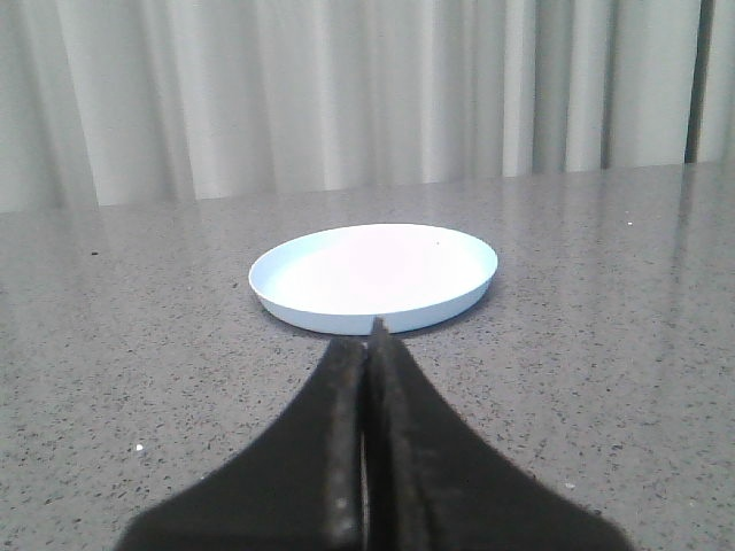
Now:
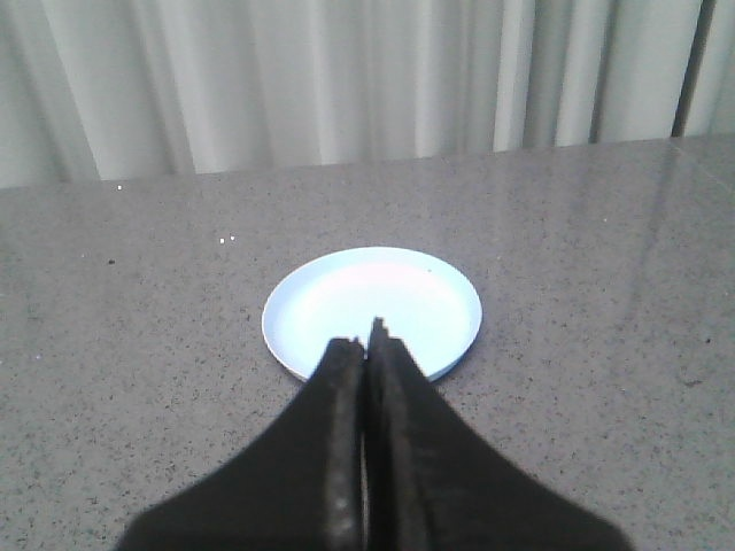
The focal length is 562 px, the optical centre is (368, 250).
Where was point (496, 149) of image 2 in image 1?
[506, 175]
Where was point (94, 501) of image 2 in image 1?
[21, 427]
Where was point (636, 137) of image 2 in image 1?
[649, 165]
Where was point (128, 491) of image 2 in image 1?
[64, 418]
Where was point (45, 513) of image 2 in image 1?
out of view
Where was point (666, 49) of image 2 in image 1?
[669, 74]
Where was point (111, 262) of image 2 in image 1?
[95, 255]
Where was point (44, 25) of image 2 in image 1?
[60, 47]
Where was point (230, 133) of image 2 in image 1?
[234, 157]
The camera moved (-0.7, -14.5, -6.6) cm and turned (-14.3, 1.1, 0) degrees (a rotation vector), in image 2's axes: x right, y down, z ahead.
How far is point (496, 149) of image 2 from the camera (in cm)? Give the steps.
In image 1: (506, 175)
Lens distortion: small
Without the rotation = (506, 175) rotated by (14.3, -1.1, 0) degrees = (504, 25)
Shift in y = 25 − 149 = -124 px
Pixels from centre = 25 − 250 = -225 px
Depth = (focal length × move down − pixels from centre × move ahead) ÷ shift = (562 × (-14.5) − (-225) × (-6.6)) ÷ (-124) = (-8149 − 1485) ÷ (-124) = -9634 ÷ (-124) = 77.7 cm
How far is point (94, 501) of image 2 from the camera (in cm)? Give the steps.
In image 1: (21, 427)
Lens distortion: small
Without the rotation = (21, 427) rotated by (14.3, -1.1, 0) degrees = (22, 282)
Shift in y = 282 − 501 = -219 px
Pixels from centre = 282 − 250 = 32 px
Depth = (focal length × move down − pixels from centre × move ahead) ÷ shift = (562 × (-14.5) − 32 × (-6.6)) ÷ (-219) = (-8149 − (-211.2)) ÷ (-219) = -7937.8 ÷ (-219) = 36.2 cm
